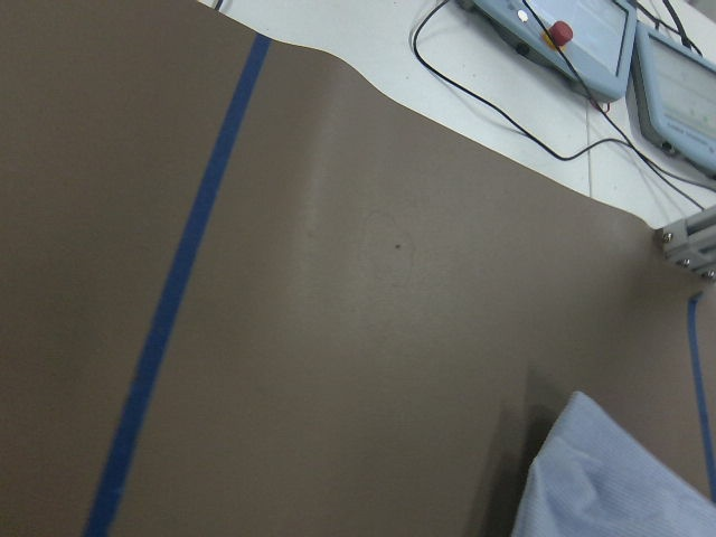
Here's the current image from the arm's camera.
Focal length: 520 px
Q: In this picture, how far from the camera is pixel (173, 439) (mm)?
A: Pixel (173, 439) sits about 238 millimetres away.
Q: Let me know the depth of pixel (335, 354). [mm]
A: Close to 288 millimetres.
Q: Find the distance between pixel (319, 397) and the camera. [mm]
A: The depth is 275 millimetres.
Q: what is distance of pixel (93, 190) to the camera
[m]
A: 0.262 metres from the camera.
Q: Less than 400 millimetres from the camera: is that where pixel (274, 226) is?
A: Yep.
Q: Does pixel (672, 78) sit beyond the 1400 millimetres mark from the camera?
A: Nope.
